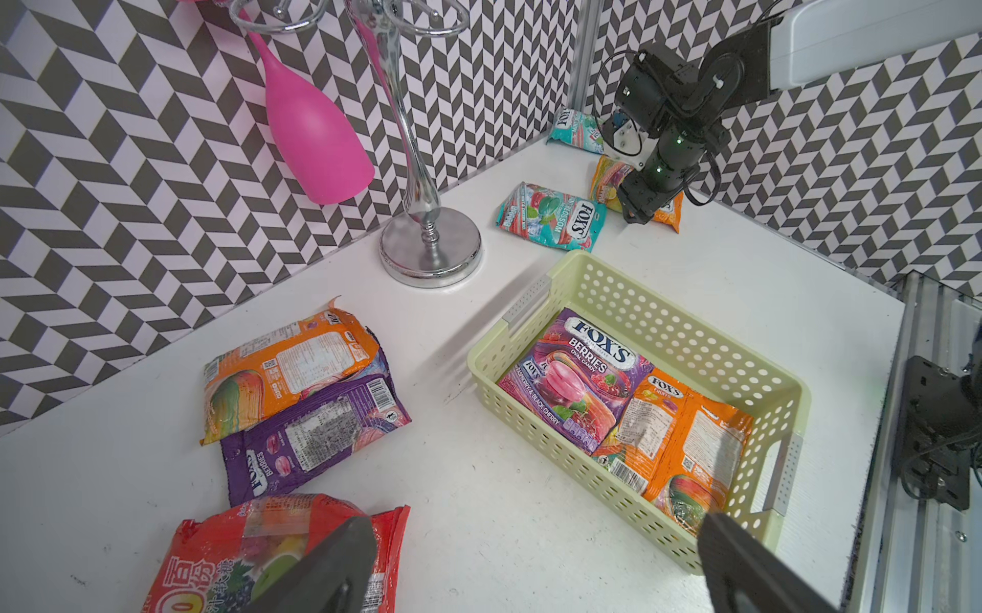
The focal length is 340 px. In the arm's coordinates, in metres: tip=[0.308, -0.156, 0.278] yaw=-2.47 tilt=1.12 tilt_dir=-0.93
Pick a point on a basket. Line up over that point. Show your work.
Basket: pixel (638, 308)
Where the gripper would land: (501, 578)
Error right in the image ≈ 0.156 m
Error up in the image ≈ 0.248 m
Image right, in the arm's axes = (cos(yaw), sin(yaw)) = (cos(-2.47), sin(-2.47)) = (-0.783, -0.622)
Image up, in the arm's axes = (-sin(yaw), cos(yaw)) = (0.622, -0.783)
Move = error right × image right + error up × image up = 0.156 × (-0.783, -0.622) + 0.248 × (0.622, -0.783) = (0.032, -0.291) m
New position = tip + move = (0.308, -0.156) + (0.032, -0.291) = (0.340, -0.447) m
Distance to move = √(0.032² + (-0.291)²) = 0.293 m
Already lined up (within 0.02 m)? 0.293 ≥ 0.02, so no
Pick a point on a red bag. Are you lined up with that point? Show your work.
Red bag: pixel (223, 552)
Where the gripper would land: (501, 578)
Error right in the image ≈ -0.208 m
Error up in the image ≈ 0.011 m
Image right, in the arm's axes = (cos(yaw), sin(yaw)) = (cos(-2.47), sin(-2.47)) = (-0.783, -0.622)
Image up, in the arm's axes = (-sin(yaw), cos(yaw)) = (0.622, -0.783)
Move = error right × image right + error up × image up = -0.208 × (-0.783, -0.622) + 0.011 × (0.622, -0.783) = (0.170, 0.121) m
New position = tip + move = (0.308, -0.156) + (0.170, 0.121) = (0.478, -0.035) m
Distance to move = √(0.170² + 0.121²) = 0.209 m
Lined up (within 0.02 m)? 0.209 ≥ 0.02, so no
